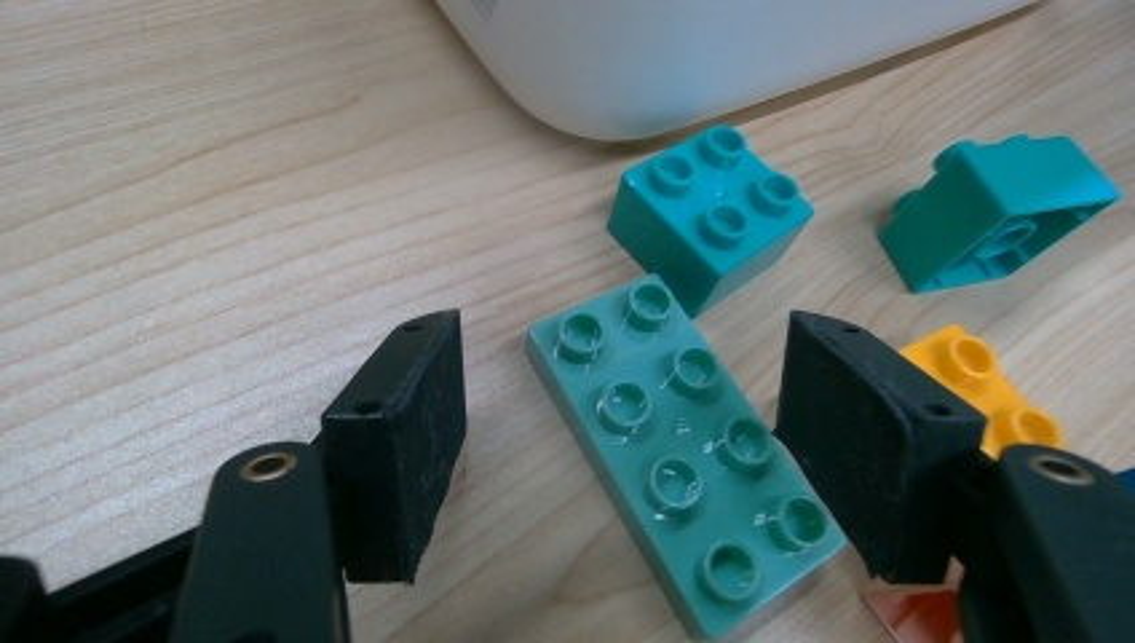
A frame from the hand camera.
(1) How wide must the gripper open to fit around the teal square brick at column 726, row 518?
Solution: Around 0.031 m, I'd say.
(2) Okay, and how long is the teal square brick at column 726, row 518?
Solution: 0.061 m.
